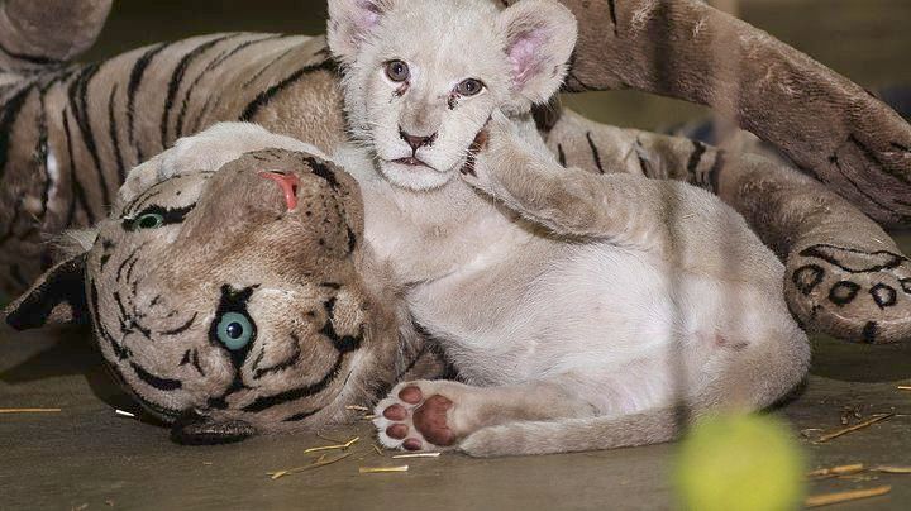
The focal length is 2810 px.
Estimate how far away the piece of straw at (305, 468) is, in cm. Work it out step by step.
Edges: (268, 477), (352, 453)
True size ≈ 14.8 cm
Size in pixels = sqrt((352 - 268)^2 + (477 - 453)^2) = 87 px
Depth = focal length * true size / size in pixels = 2810 * 14.8 / 87 = 478.0 cm
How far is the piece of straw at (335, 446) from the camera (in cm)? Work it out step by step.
Edges: (303, 453), (359, 439)
True size ≈ 10.2 cm
Size in pixels = sqrt((359 - 303)^2 + (453 - 439)^2) = 58 px
Depth = focal length * true size / size in pixels = 2810 * 10.2 / 58 = 494.2 cm
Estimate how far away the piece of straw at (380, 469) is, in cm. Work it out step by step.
Edges: (358, 471), (409, 468)
True size ≈ 8.4 cm
Size in pixels = sqrt((409 - 358)^2 + (471 - 468)^2) = 51 px
Depth = focal length * true size / size in pixels = 2810 * 8.4 / 51 = 462.8 cm
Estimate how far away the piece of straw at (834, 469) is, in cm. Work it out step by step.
Edges: (809, 474), (865, 467)
True size ≈ 8.7 cm
Size in pixels = sqrt((865 - 809)^2 + (474 - 467)^2) = 56 px
Depth = focal length * true size / size in pixels = 2810 * 8.7 / 56 = 436.6 cm
